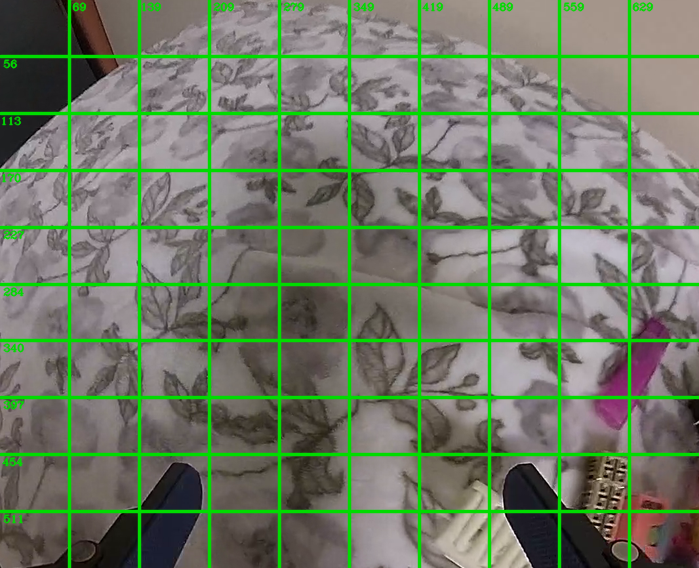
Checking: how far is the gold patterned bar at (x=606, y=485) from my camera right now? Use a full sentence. The camera sees the gold patterned bar at (x=606, y=485) at a depth of 15.2 cm.
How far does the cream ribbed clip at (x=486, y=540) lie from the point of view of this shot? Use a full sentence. The cream ribbed clip at (x=486, y=540) has a depth from the camera of 12.3 cm.
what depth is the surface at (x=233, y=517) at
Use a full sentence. From the viewpoint of this photo, the surface at (x=233, y=517) is 17.0 cm away.
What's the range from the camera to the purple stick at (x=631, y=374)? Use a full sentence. In camera coordinates, the purple stick at (x=631, y=374) has a depth of 18.7 cm.
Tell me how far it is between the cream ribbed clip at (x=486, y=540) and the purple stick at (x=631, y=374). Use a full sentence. The estimated distance from the purple stick at (x=631, y=374) to the cream ribbed clip at (x=486, y=540) is 13.7 cm.
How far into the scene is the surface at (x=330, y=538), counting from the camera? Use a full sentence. In camera coordinates, the surface at (x=330, y=538) has a depth of 16.3 cm.
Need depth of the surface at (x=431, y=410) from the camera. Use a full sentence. The estimated depth of the surface at (x=431, y=410) from the camera is 19.4 cm.
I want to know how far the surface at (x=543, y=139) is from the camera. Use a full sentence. Relative to the camera, the surface at (x=543, y=139) sits at a depth of 29.9 cm.
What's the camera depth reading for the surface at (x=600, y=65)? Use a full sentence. The distance between the camera and the surface at (x=600, y=65) comes out to 31.7 cm.
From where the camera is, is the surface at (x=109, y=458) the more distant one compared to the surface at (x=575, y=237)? No
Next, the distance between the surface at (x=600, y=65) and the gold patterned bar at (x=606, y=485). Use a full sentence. A string stretched from the surface at (x=600, y=65) to the gold patterned bar at (x=606, y=485) would measure 39.7 cm.
